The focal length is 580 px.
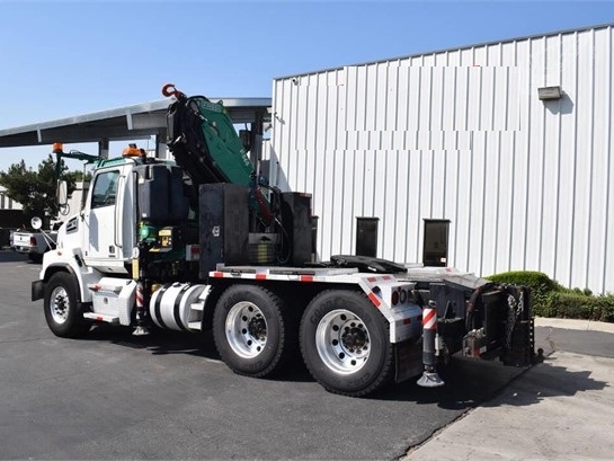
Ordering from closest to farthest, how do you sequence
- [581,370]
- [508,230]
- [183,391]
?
[183,391] < [581,370] < [508,230]

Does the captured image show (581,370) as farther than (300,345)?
Yes

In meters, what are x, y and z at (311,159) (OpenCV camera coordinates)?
(0.13, -2.00, 16.29)

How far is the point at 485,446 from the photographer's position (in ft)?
16.3

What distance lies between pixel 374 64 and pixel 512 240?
580 centimetres

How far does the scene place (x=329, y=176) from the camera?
1597 centimetres

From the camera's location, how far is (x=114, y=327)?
10381 millimetres

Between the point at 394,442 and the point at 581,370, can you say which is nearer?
the point at 394,442

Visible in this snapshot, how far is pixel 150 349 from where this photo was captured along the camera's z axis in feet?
28.4

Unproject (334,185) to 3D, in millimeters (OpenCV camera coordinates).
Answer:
(741, -1239, 15890)

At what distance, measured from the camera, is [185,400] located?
6085 mm

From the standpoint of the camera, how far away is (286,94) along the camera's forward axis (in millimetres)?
16945

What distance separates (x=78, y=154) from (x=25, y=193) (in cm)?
3732

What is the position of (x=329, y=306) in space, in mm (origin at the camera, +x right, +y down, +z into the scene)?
(251, 841, 6447)

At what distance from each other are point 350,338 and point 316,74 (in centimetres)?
1145

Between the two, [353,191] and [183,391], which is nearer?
[183,391]

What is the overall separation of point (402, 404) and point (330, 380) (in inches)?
32.1

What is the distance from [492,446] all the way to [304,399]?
2051 millimetres

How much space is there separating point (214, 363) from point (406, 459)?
378cm

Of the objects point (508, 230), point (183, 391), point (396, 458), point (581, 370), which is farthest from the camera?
point (508, 230)

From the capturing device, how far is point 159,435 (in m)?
5.03

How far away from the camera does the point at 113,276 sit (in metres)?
9.38

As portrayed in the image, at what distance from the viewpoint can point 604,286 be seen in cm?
1262
